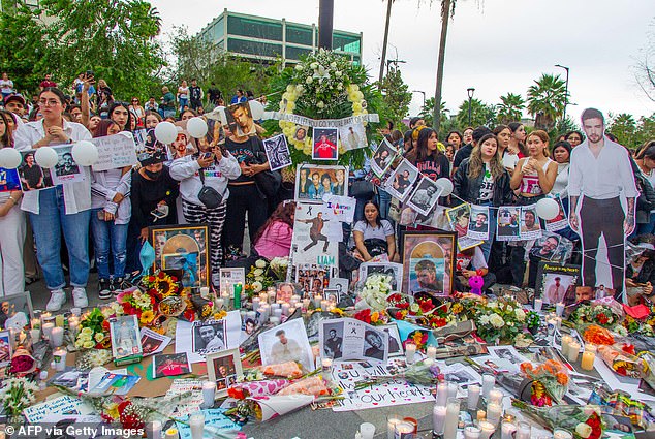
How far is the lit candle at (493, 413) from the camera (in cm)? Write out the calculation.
Edges: (495, 403), (495, 426)
Real size ≈ 13.7 cm
Size in the image = 426 - 403 = 23 px
Focal length ≈ 460 px
Distance from the camera = focal length · real size / size in the image = 460 · 13.7 / 23 = 274.0 cm
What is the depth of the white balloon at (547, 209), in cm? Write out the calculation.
Edges: (535, 208), (560, 208)
Real size ≈ 27.0 cm
Size in the image = 560 - 535 = 25 px
Distance from the camera = focal length · real size / size in the image = 460 · 27.0 / 25 = 496.8 cm
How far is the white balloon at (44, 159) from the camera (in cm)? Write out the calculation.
Edges: (34, 157), (58, 157)
Real size ≈ 22.1 cm
Size in the image = 58 - 34 = 24 px
Distance from the camera = focal length · real size / size in the image = 460 · 22.1 / 24 = 423.6 cm
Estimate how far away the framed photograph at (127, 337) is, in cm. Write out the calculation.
Edges: (123, 315), (128, 358)
Real size ≈ 33.7 cm
Size in the image = √((128 - 123)² + (358 - 315)²) = 43 px
Distance from the camera = focal length · real size / size in the image = 460 · 33.7 / 43 = 360.5 cm
